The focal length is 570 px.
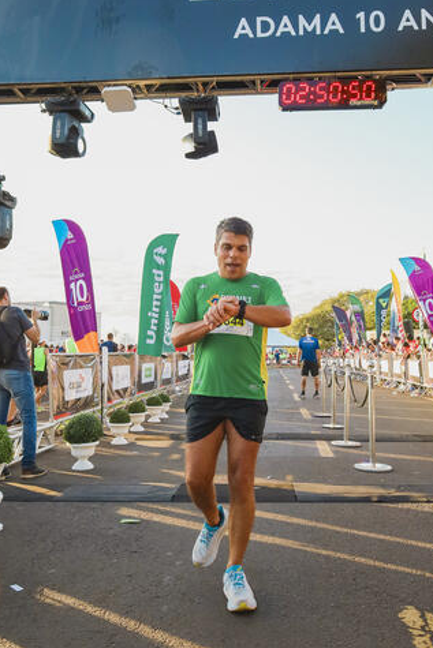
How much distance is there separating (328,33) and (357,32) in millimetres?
321

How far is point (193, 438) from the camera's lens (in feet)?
10.6

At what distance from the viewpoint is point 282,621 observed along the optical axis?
2942 mm

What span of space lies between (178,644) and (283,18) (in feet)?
20.5

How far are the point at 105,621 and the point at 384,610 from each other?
1.47m

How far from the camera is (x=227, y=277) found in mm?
3357

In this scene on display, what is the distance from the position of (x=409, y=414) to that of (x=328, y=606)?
436 inches

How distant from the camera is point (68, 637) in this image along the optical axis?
282cm

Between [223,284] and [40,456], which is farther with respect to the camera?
[40,456]

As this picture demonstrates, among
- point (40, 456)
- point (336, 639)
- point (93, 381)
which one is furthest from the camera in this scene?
point (93, 381)

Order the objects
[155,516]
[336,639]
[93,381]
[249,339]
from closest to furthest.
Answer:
[336,639]
[249,339]
[155,516]
[93,381]

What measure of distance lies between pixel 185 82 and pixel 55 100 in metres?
1.68

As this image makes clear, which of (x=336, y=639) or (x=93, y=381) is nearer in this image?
(x=336, y=639)

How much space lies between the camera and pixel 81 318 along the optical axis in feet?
33.7

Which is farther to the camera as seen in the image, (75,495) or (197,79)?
(197,79)

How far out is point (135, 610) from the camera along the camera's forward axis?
10.2 ft

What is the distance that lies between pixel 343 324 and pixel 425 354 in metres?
8.23

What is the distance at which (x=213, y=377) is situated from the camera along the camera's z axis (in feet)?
10.5

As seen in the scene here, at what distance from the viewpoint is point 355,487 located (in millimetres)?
5899

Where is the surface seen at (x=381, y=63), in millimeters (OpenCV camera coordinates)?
(1867, -2948, 6289)

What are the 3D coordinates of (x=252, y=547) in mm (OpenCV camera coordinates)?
(254, 1597, 4098)

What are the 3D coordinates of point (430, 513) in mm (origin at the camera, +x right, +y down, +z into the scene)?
(1859, 1644, 4946)

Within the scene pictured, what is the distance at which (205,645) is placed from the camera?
270 cm
